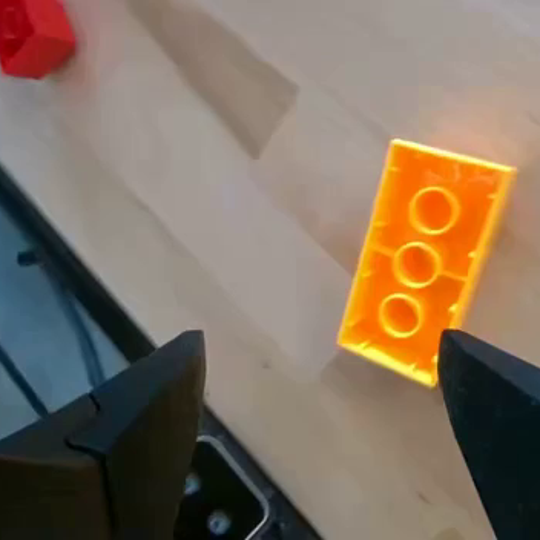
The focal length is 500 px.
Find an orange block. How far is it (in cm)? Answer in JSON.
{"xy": [424, 261], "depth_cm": 14.0}
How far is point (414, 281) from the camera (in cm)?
14.1
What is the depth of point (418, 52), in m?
0.15
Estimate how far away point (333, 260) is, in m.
0.18
